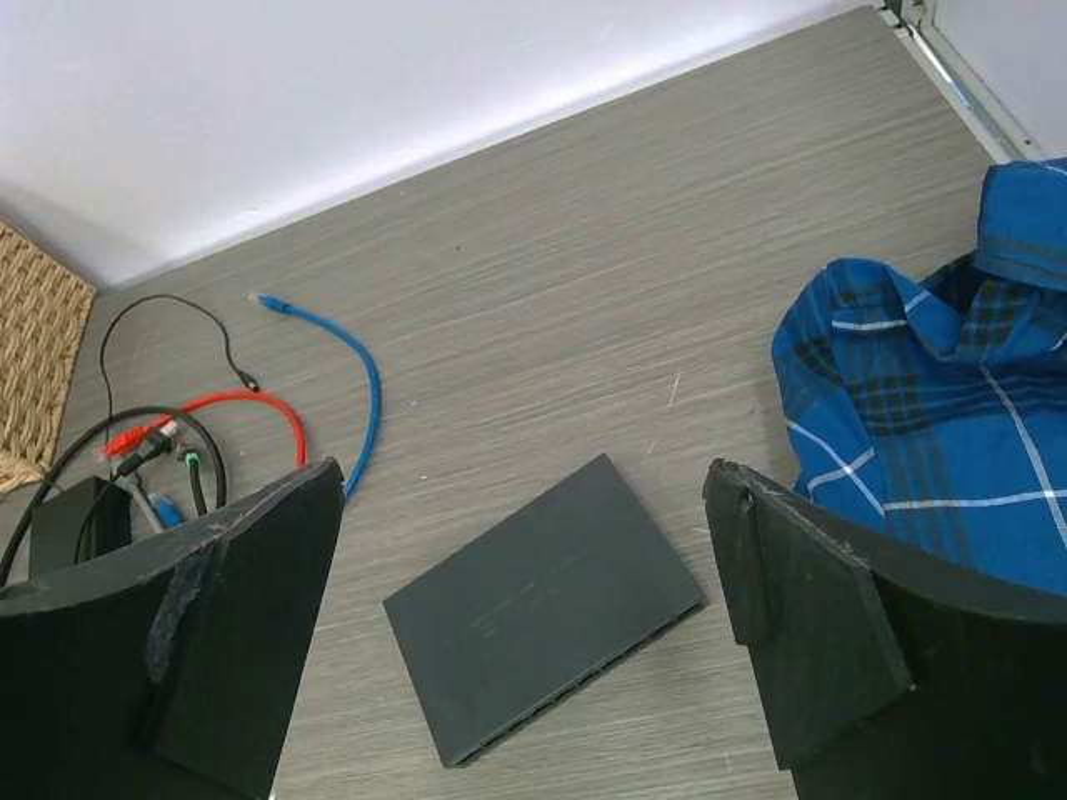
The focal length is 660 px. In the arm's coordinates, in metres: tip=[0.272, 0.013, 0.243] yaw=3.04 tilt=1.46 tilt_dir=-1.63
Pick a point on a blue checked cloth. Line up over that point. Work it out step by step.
Blue checked cloth: at (924, 390)
Where the gripper would land: (688, 668)
Gap right in the picture ≈ 0.137 m
Gap up in the picture ≈ 0.114 m
Picture right, in the arm's axes = (cos(yaw), sin(yaw)) = (cos(3.04), sin(3.04)) = (-0.995, 0.101)
Picture up, in the arm's axes = (-sin(yaw), cos(yaw)) = (-0.101, -0.995)
Move = gap right × picture right + gap up × picture up = 0.137 × (-0.995, 0.101) + 0.114 × (-0.101, -0.995) = (-0.148, -0.100) m
Goal = tip + move = (0.272, 0.013) + (-0.148, -0.100) = (0.124, -0.087) m
Length of the move = √((-0.148)² + (-0.100)²) = 0.179 m
Lined up to begin with (within 0.02 m)? 0.179 ≥ 0.02, so no
